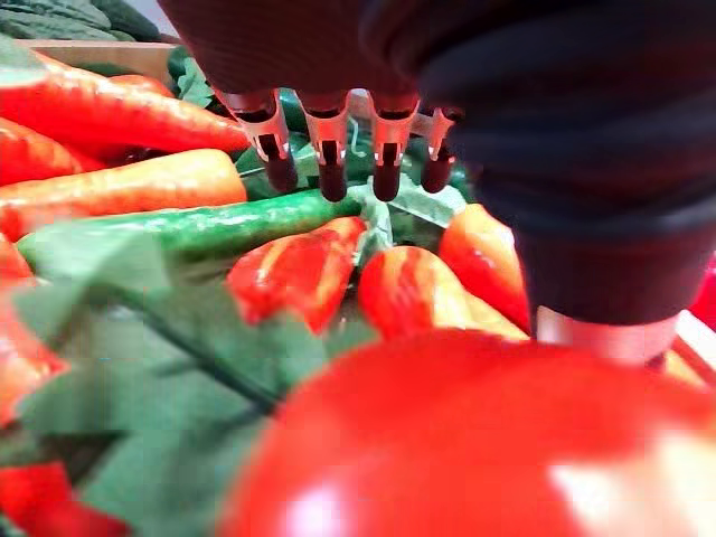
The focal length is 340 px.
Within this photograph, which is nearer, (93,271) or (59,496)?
(59,496)

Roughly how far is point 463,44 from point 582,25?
1.5 cm

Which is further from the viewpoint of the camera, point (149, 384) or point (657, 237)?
point (149, 384)

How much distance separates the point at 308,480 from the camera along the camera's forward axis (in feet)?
0.217

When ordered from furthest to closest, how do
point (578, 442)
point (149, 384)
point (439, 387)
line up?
point (149, 384) > point (439, 387) > point (578, 442)

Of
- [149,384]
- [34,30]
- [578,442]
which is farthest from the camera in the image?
[34,30]

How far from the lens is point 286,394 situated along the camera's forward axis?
0.100 metres

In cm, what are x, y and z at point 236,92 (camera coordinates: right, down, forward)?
(-3.3, -4.7, 8.6)

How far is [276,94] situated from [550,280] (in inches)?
3.63

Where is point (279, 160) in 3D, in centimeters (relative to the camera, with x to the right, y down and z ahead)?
(-3.7, -4.9, 14.0)

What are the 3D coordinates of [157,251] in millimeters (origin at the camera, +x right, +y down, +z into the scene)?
(-79, -10, 127)

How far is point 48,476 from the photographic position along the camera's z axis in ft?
0.242

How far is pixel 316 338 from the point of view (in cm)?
11.4

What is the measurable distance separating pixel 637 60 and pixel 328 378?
0.080 metres

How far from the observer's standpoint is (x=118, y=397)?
88mm

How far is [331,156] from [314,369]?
0.287ft

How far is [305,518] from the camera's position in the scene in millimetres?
61

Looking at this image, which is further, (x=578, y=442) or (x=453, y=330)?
(x=453, y=330)

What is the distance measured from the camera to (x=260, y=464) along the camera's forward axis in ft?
0.260

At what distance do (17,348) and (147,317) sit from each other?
3.0cm

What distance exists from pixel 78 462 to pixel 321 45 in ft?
0.345

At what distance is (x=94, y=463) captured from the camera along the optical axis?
0.078 meters

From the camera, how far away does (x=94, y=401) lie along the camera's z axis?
0.281 feet
